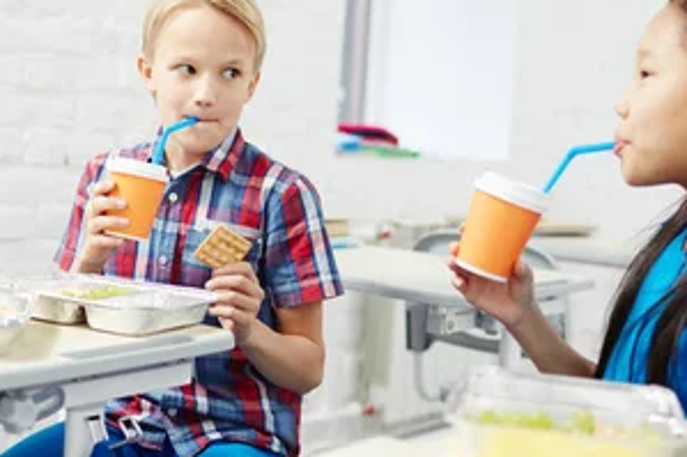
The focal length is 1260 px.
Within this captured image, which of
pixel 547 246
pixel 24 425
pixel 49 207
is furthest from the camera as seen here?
pixel 547 246

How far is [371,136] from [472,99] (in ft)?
2.36

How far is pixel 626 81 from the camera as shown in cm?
489

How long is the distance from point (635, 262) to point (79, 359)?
0.74 meters

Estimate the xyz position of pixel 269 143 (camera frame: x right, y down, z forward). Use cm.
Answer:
(-22, -26, 381)

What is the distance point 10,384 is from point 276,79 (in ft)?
8.26

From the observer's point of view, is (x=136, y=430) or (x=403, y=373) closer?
(x=136, y=430)

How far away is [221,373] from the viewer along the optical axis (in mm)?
1963

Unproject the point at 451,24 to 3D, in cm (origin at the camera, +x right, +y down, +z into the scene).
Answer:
(41, -78, 488)

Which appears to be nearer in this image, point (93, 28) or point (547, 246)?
point (93, 28)

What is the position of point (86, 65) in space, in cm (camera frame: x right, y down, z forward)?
(-67, -43, 323)

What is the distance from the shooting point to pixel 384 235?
168 inches

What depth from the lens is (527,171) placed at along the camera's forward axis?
4.92 m

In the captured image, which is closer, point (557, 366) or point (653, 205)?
point (557, 366)

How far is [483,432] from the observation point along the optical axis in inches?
43.0

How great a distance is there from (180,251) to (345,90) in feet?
9.50

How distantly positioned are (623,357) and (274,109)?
234cm

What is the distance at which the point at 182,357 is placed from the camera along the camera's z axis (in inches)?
63.6

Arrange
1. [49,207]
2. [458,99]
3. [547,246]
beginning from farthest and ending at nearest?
[458,99] > [547,246] > [49,207]

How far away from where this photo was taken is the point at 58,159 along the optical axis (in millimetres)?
3180

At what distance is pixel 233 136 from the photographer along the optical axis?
2.04 metres

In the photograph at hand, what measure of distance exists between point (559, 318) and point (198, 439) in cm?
209

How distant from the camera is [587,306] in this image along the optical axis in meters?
4.96
